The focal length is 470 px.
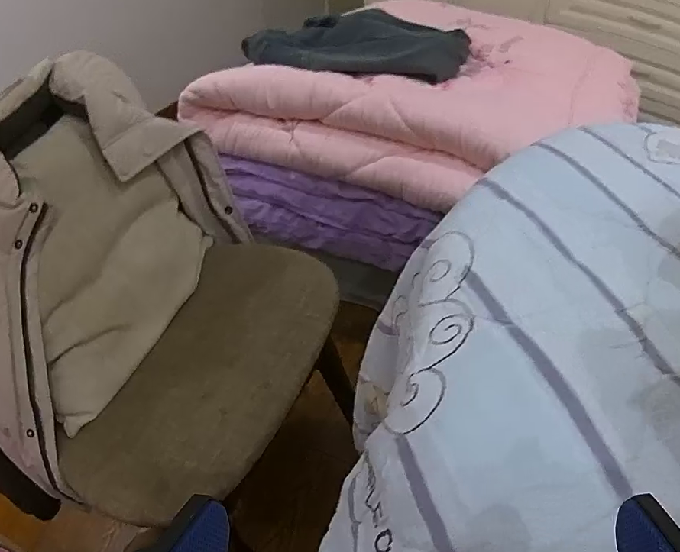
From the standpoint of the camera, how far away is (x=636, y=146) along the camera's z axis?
32.6 centimetres

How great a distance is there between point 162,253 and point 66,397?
244 mm

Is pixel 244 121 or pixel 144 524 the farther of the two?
pixel 244 121

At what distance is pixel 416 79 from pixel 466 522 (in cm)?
86.0

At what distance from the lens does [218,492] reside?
17.95 inches

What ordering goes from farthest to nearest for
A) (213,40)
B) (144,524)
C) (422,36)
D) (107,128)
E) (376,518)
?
(213,40) > (422,36) > (107,128) > (144,524) > (376,518)

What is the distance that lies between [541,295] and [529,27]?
4.360 ft

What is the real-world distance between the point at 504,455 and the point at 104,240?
0.593m

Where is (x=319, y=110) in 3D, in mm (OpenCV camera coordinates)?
(-47, -321, 873)

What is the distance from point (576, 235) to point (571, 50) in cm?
115.1

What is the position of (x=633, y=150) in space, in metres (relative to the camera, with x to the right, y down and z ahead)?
(0.229, -0.114, 0.321)

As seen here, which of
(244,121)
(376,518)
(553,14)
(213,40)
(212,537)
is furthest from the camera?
(213,40)

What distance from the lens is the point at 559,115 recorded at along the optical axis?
0.782 metres

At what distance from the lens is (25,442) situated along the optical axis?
48.3cm

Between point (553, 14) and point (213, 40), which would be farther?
point (213, 40)

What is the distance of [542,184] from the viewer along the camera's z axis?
0.931 feet

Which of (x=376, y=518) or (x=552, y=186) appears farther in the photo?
(x=552, y=186)

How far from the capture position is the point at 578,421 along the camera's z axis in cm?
15.6

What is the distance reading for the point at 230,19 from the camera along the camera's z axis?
8.215 feet

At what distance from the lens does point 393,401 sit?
20.0 cm

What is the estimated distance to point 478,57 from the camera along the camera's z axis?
992mm

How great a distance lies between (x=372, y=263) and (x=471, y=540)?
33.39 inches

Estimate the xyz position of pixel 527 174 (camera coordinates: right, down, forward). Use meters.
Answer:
(0.122, -0.072, 0.296)
